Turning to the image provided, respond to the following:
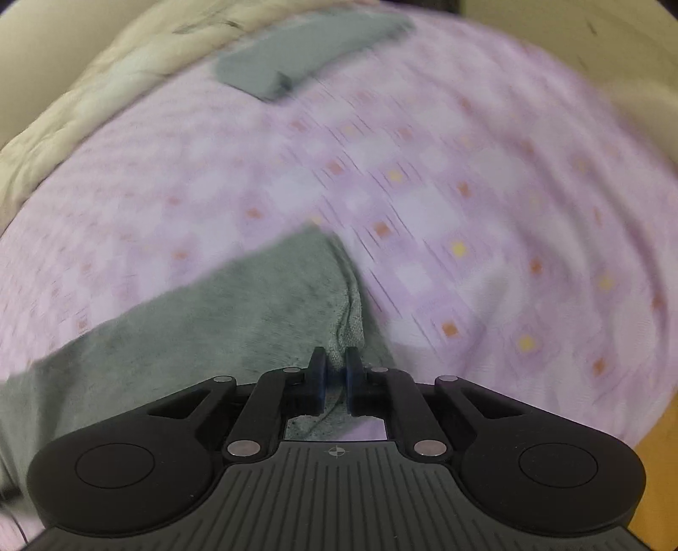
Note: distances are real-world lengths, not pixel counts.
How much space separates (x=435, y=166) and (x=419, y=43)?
285 millimetres

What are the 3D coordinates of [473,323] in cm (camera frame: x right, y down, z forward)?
(8.5, 2.2, 18.5)

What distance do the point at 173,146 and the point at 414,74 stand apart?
31.7 cm

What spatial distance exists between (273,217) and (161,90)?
1.789ft

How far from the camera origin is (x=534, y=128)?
0.246 meters

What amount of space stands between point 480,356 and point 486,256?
0.070m

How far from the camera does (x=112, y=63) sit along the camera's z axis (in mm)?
657

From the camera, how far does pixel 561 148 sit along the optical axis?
230 mm

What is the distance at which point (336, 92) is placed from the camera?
32.1 cm

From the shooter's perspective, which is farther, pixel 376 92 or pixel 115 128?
pixel 115 128

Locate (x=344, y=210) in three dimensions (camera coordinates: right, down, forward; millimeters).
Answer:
(6, -59, 240)

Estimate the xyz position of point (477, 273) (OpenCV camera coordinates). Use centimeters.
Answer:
(9.4, -0.9, 19.8)

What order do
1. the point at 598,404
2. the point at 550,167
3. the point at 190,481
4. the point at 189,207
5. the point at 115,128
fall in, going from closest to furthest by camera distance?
the point at 190,481
the point at 598,404
the point at 550,167
the point at 189,207
the point at 115,128

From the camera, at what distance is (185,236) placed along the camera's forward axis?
0.263 meters

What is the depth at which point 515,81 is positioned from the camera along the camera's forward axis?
11.33 inches

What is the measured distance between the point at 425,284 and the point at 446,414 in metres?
0.134

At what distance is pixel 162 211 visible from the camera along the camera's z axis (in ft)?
0.951

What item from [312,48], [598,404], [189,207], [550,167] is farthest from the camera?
[312,48]

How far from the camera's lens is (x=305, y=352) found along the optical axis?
0.560 ft

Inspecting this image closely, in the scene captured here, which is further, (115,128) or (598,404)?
(115,128)

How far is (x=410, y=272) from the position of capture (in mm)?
208

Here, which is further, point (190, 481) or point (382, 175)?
point (382, 175)

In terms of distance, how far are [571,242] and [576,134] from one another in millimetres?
153
